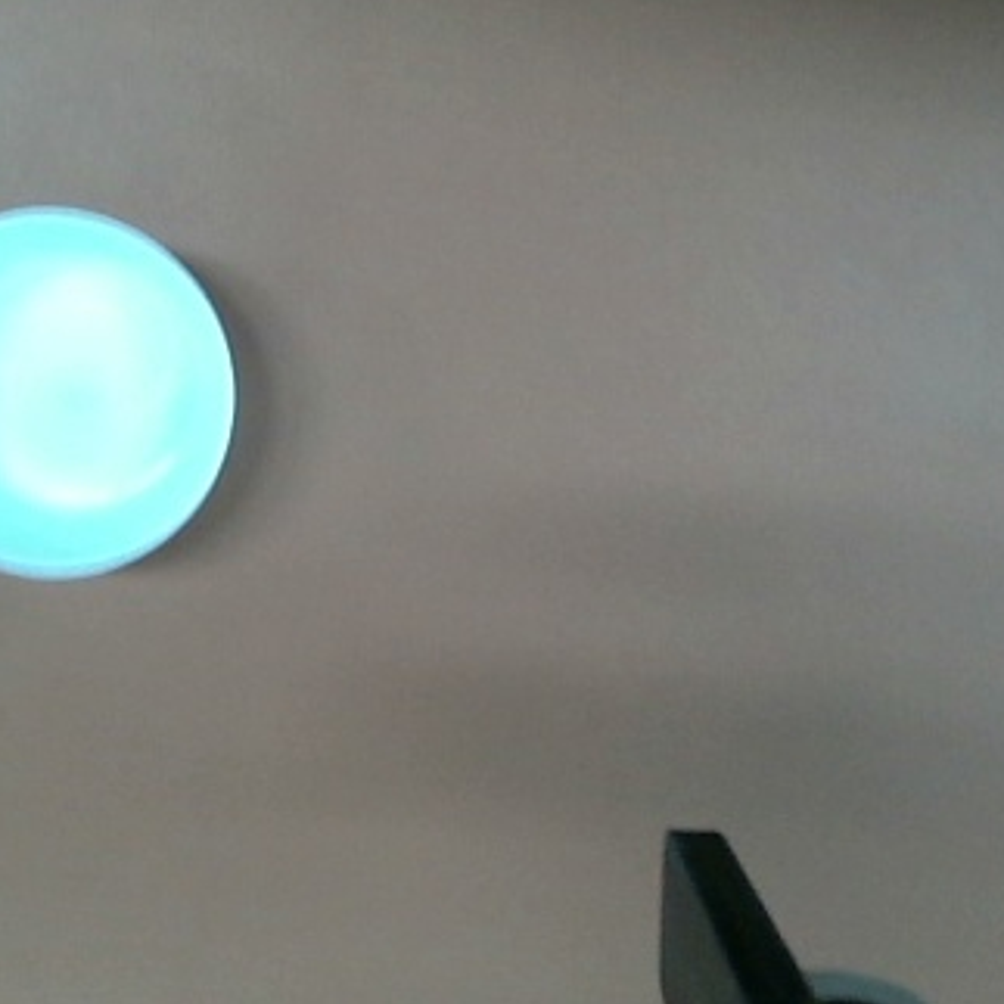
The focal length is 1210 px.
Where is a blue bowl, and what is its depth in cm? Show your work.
Location: (51, 365)
Endpoints: (51, 209), (51, 576)
Size in the image = 576 − 209 = 367 px
Physical size ≈ 12.6 cm
Depth = focal length × physical size ÷ size in the image = 1210 × 12.6 ÷ 367 = 41.5 cm
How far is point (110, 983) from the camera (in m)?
0.47
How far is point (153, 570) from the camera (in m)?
0.45
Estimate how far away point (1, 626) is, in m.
0.45
